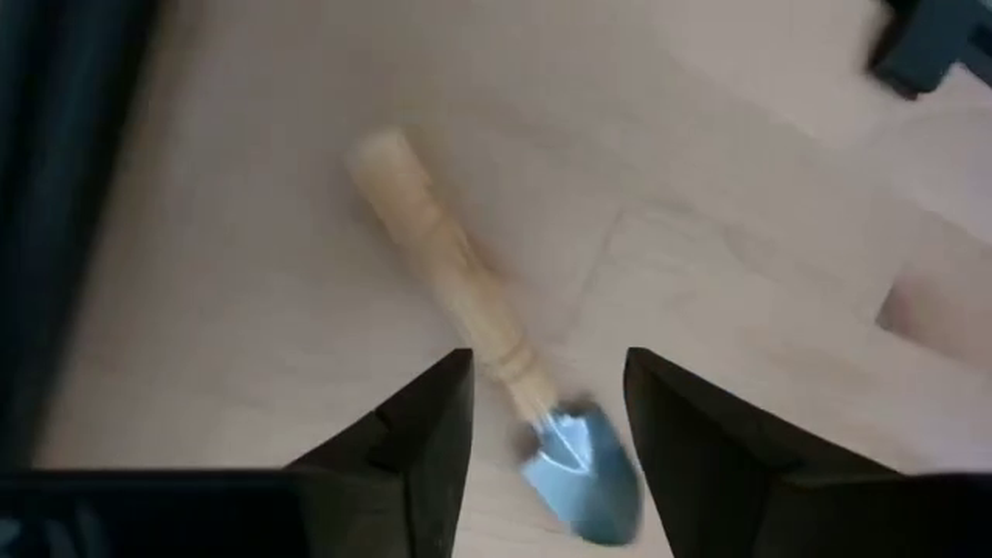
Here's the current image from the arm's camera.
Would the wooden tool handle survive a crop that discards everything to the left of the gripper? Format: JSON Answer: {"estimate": "no"}
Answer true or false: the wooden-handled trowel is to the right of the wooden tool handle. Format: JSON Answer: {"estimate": "true"}
